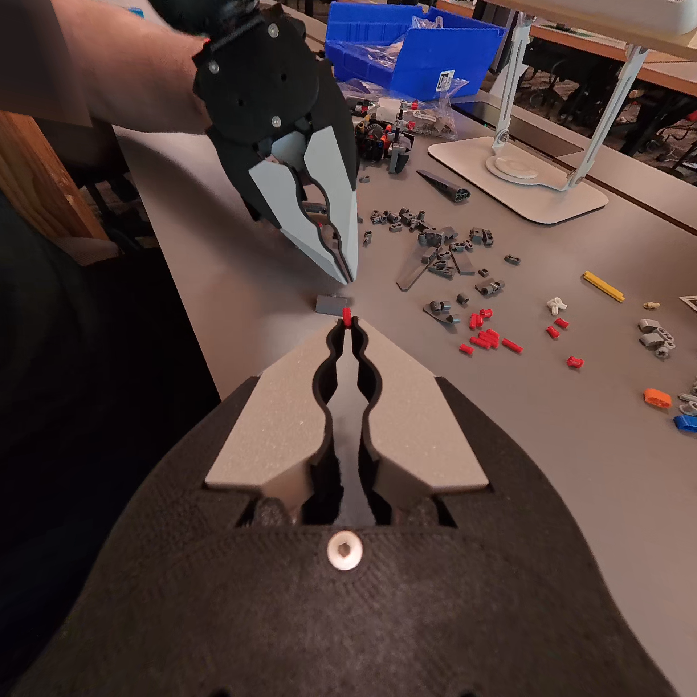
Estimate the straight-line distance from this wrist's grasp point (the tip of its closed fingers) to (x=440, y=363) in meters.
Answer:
0.098

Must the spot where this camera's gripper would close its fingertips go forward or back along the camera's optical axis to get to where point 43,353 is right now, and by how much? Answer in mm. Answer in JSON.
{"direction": "forward", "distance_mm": 27}

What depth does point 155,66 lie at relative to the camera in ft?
0.790

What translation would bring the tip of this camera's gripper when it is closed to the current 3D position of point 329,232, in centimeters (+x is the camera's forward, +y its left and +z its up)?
(14.8, 2.0, 10.4)

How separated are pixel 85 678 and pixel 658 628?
8.97 inches

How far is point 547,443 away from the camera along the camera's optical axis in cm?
18.9

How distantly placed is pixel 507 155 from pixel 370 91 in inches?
10.26

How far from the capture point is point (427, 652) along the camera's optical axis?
0.039 metres

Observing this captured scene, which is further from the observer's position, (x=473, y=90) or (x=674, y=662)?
(x=473, y=90)

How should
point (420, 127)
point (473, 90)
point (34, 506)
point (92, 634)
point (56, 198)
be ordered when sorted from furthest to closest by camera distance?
point (473, 90)
point (56, 198)
point (420, 127)
point (34, 506)
point (92, 634)

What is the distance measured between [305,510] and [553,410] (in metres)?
0.178

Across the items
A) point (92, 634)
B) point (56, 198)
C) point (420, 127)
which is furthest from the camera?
point (56, 198)

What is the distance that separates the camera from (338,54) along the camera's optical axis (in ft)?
1.858

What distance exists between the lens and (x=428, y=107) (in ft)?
1.595

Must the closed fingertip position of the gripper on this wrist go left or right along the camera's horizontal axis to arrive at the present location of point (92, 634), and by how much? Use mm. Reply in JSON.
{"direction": "left", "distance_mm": 38}

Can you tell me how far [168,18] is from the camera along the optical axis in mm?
110

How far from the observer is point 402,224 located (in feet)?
1.057

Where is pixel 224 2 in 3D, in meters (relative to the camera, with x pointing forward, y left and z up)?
(0.113, 0.048, 0.133)

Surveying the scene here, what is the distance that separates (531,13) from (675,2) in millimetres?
144

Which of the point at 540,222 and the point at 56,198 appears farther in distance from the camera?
the point at 56,198

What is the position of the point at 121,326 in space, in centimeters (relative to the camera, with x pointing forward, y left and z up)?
(25.3, 19.7, 1.9)

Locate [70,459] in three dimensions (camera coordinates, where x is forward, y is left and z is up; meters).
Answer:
(0.189, 0.180, -0.072)

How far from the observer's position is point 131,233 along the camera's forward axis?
115.8cm

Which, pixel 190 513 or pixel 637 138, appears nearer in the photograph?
pixel 190 513

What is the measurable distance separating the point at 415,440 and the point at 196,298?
218mm

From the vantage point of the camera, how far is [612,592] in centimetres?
14.6

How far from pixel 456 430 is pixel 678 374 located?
284 mm
